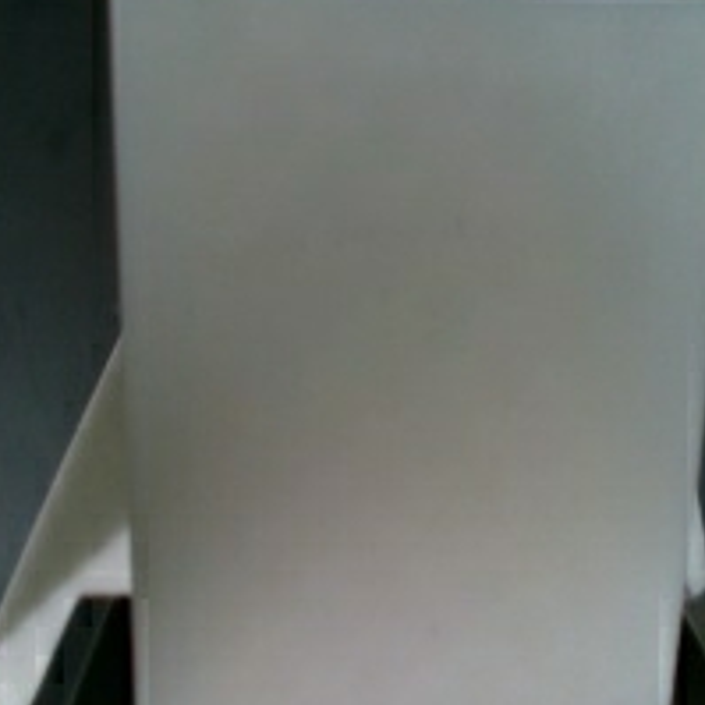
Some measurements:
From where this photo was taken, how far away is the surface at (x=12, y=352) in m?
0.219
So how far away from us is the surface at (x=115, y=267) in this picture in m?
0.217
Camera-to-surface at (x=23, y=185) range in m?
0.208
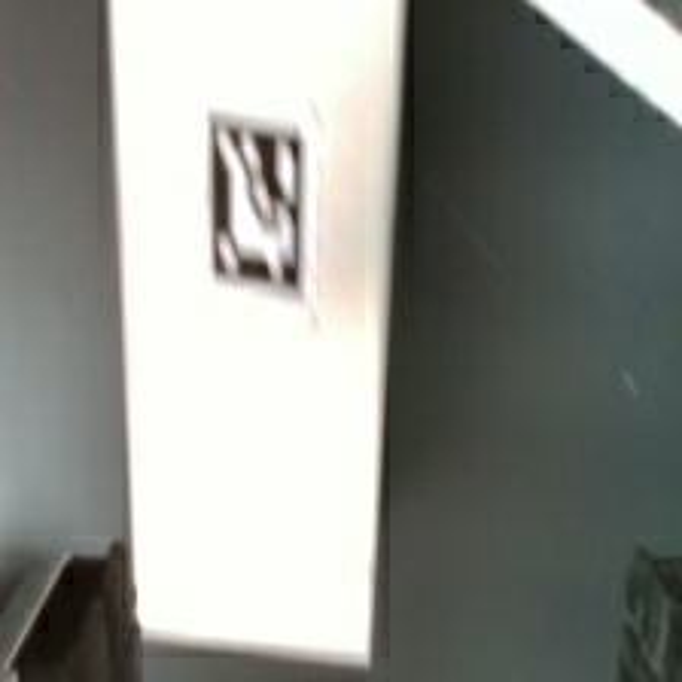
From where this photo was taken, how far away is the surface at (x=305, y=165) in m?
0.104
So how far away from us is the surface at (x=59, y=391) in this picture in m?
0.145
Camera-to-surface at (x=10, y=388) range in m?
0.144
